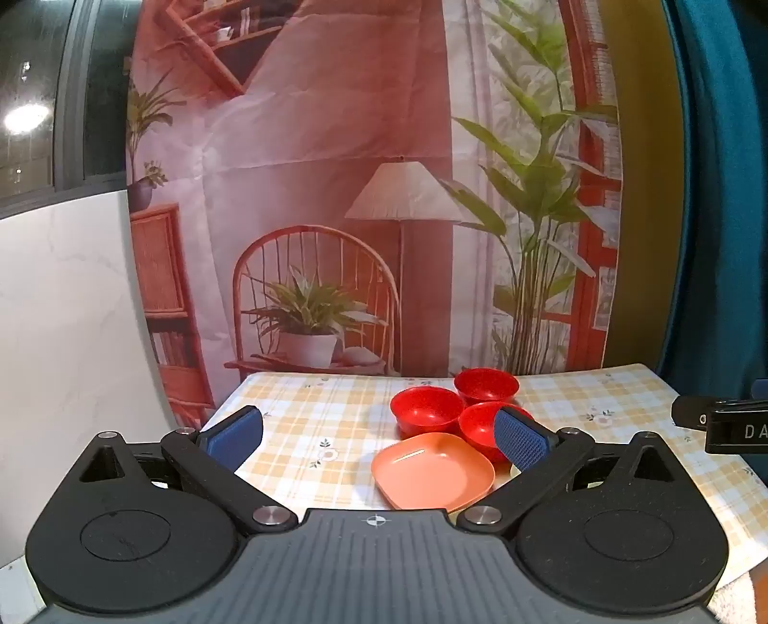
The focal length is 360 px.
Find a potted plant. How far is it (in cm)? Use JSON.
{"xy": [310, 315], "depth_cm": 84.2}
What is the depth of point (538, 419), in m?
0.577
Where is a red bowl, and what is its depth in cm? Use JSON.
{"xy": [422, 408], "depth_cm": 60.8}
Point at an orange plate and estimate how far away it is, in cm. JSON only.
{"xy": [427, 471], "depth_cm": 48.3}
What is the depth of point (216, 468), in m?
0.074
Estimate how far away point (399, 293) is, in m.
0.795
